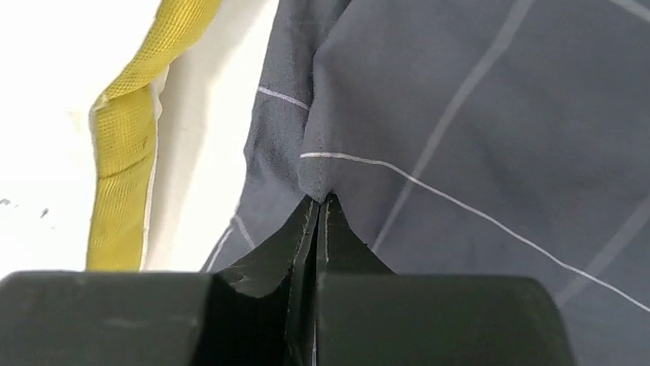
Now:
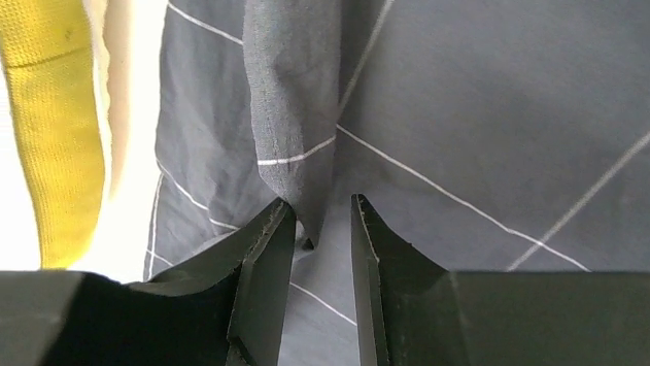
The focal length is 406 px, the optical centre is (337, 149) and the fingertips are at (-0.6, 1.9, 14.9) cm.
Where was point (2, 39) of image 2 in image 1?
[100, 154]
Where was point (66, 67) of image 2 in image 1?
[137, 172]
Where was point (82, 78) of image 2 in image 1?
[143, 181]
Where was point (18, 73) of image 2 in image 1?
[105, 183]
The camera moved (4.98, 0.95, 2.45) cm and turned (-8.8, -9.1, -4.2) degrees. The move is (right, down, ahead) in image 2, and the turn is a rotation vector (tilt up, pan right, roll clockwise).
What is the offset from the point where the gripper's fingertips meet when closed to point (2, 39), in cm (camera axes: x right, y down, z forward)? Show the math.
In image 1: (100, 154)
Lens distortion: small
Without the rotation = (100, 154) rotated by (8.8, 9.1, 4.2) degrees = (180, 79)
Shift in x = 180 - 2 = 178 px
Pixels from centre = 180 - 337 = -157 px
Depth = (focal length * move right - pixels from centre * move ahead) / shift = (406 * 4.98 - (-157) * 2.45) / 178 = (2021.88 - (-384.65)) / 178 = 2406.53 / 178 = 13.5 cm
Right of the camera ~ -11.3 cm
Down from the camera ~ -3.7 cm
From the fingertips = (right, down, depth) - fingertips = (-11.3, -3.7, 13.5) - (-0.6, 1.9, 14.9) = (-10.7, -5.6, -1.4) cm
Between the fingers? no
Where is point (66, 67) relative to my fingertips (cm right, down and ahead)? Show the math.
In image 1: (137, 172)
Lens distortion: small
Without the rotation = (137, 172) rotated by (8.8, 9.1, 4.2) degrees = (212, 98)
Shift in x = 212 - 66 = 146 px
Pixels from centre = 212 - 337 = -125 px
Depth = (focal length * move right - pixels from centre * move ahead) / shift = (406 * 4.98 - (-125) * 2.45) / 146 = (2021.88 - (-306.25)) / 146 = 2328.13 / 146 = 15.9 cm
Right of the camera ~ -10.8 cm
Down from the camera ~ -3.3 cm
From the fingertips = (right, down, depth) - fingertips = (-10.8, -3.3, 15.9) - (-0.6, 1.9, 14.9) = (-10.2, -5.2, 1.0) cm
Between the fingers? no
